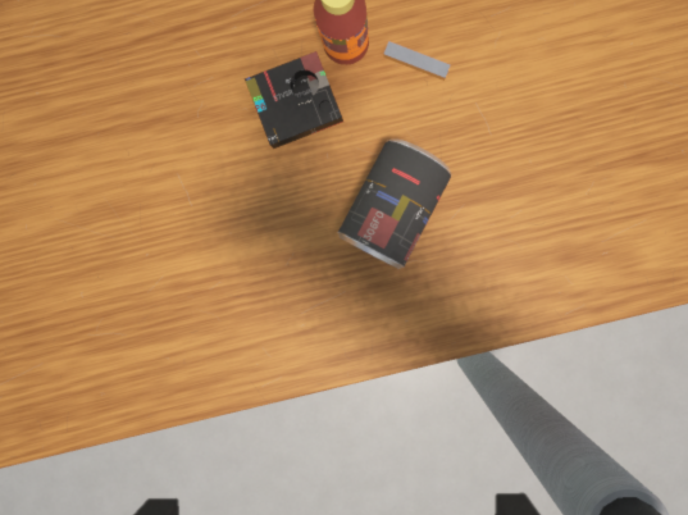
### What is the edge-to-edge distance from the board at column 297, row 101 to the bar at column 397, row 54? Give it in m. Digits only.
0.065

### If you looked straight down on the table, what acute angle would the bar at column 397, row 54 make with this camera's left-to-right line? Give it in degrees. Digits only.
21

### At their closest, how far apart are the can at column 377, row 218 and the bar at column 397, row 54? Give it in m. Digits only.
0.091

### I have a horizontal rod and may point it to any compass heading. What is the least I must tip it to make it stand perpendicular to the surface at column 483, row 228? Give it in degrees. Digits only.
90

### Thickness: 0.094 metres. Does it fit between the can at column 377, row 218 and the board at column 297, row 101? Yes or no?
No.

